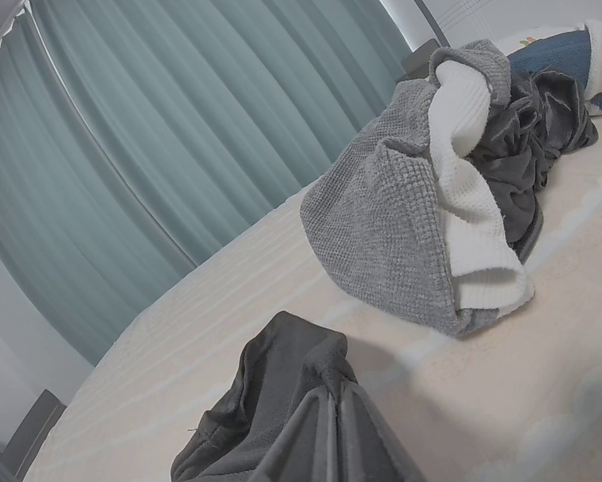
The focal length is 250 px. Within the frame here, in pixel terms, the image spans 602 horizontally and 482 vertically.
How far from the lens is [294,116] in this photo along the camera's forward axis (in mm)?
1264

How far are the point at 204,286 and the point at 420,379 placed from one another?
0.627 meters

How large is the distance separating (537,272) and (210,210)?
1.467 m

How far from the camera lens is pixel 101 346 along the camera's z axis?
5.829ft

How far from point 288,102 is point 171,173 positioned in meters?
0.736

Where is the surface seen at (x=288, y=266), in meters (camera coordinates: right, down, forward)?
(-0.018, 0.037, 0.364)

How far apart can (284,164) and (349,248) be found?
123.2 cm

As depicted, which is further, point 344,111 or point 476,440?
point 344,111

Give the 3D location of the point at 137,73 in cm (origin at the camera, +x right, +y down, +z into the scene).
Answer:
(-91.1, -91.6, 113.7)

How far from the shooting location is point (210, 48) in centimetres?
112.3

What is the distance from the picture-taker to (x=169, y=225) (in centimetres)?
143.5

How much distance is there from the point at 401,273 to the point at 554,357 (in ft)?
0.285

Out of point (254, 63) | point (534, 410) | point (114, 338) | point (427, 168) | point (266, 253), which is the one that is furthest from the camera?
point (114, 338)

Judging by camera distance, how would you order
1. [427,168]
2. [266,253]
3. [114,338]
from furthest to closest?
[114,338] > [266,253] > [427,168]

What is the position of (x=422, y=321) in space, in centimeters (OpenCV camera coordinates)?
(6.4, 4.3, 12.2)

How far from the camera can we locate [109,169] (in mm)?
1310

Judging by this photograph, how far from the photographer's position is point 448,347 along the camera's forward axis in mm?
114

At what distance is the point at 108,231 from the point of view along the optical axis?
4.706 ft

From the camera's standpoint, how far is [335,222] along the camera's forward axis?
215 mm

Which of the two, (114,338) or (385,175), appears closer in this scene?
(385,175)

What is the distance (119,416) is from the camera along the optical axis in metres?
0.311

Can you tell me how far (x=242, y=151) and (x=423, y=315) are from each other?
4.433 feet

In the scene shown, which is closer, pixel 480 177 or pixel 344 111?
pixel 480 177
